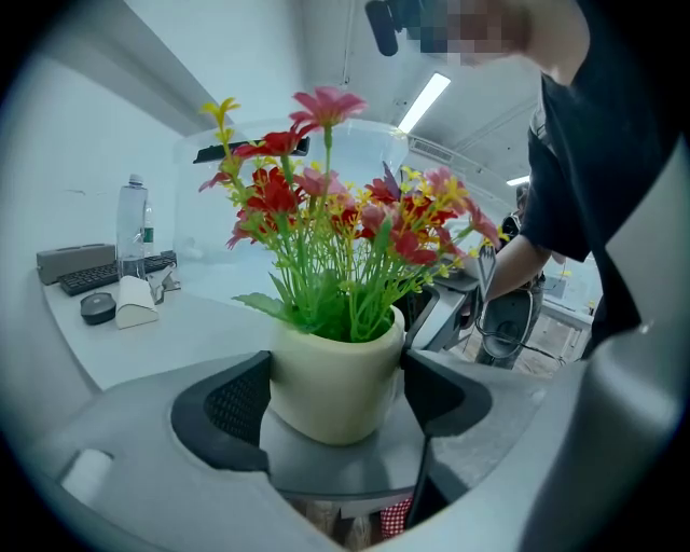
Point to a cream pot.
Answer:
(333, 377)

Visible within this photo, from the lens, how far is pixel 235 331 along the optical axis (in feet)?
0.682

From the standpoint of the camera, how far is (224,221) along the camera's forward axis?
2.616 ft

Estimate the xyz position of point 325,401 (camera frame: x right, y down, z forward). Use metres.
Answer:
(-0.007, 0.062, 0.066)

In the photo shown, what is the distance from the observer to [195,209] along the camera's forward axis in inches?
27.36

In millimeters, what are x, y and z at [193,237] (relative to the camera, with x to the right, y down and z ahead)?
(-818, -198, 715)

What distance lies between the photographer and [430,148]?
7.930 ft

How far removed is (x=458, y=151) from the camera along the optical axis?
2.542 meters

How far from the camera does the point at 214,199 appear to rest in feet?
2.639

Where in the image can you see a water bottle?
(132,226)

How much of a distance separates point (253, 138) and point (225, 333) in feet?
4.207

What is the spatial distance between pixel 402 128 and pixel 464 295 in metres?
2.998

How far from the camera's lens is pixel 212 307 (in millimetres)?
248

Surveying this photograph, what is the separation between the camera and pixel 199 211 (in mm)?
729
